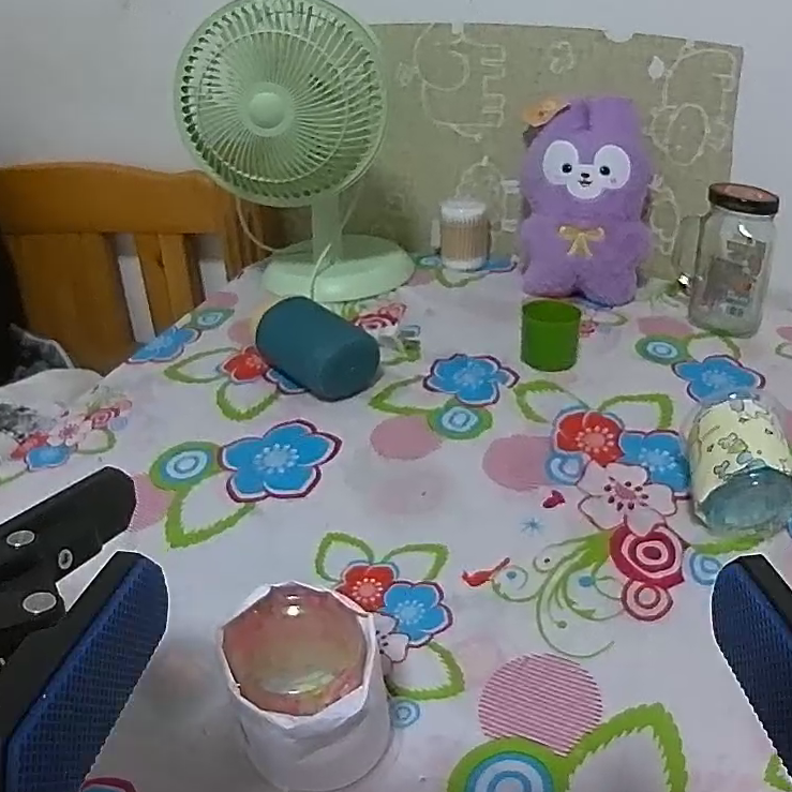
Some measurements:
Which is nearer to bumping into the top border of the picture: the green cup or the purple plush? the purple plush
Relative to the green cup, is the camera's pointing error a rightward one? no
